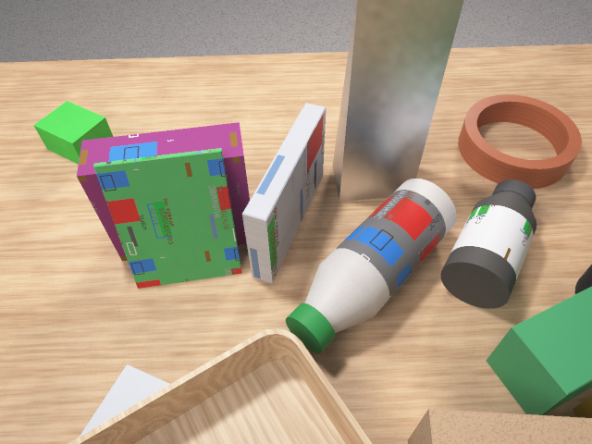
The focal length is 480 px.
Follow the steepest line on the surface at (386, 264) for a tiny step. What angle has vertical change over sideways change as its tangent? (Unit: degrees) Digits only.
33
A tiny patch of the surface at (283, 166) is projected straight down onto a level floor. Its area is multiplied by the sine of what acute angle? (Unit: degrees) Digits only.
90
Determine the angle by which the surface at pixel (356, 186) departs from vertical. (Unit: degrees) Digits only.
0
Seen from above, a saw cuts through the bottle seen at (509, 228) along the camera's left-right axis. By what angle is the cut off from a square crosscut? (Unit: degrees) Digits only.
33
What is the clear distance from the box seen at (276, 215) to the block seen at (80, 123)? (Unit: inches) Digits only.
7
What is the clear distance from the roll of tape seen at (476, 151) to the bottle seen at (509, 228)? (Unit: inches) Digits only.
1
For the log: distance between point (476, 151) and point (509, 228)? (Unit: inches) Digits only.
4
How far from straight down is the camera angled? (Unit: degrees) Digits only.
38
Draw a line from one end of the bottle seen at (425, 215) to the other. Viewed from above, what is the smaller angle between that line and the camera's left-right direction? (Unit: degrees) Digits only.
48
